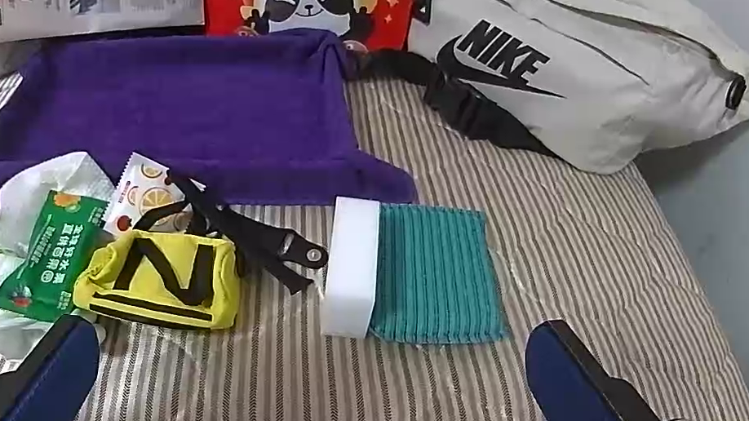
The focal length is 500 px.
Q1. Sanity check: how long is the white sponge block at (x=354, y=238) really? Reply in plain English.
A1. Measured along its longest side, the white sponge block at (x=354, y=238) is about 0.089 m.

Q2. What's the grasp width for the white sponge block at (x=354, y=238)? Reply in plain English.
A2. For the white sponge block at (x=354, y=238), the width is 0.030 m.

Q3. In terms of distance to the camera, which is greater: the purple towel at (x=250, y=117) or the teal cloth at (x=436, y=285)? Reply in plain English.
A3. Looking at the purple towel at (x=250, y=117) and the teal cloth at (x=436, y=285), the one further back is the purple towel.

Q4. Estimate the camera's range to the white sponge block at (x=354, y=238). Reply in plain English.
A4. In camera coordinates, the white sponge block at (x=354, y=238) has a depth of 0.312 m.

